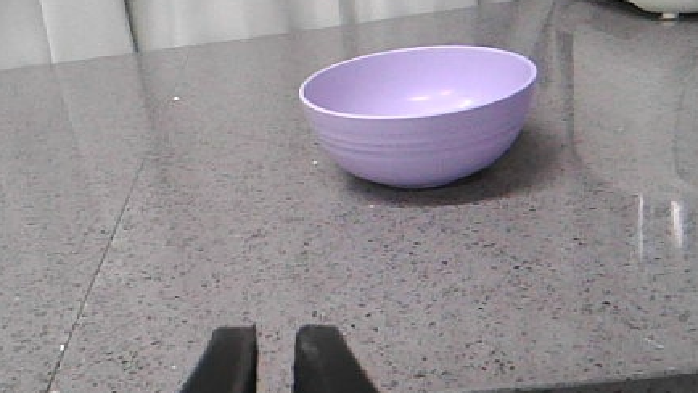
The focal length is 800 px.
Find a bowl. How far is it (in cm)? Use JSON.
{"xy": [412, 118], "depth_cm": 39.9}
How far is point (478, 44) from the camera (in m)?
0.727
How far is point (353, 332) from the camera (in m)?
0.337
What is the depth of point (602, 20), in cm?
74.4
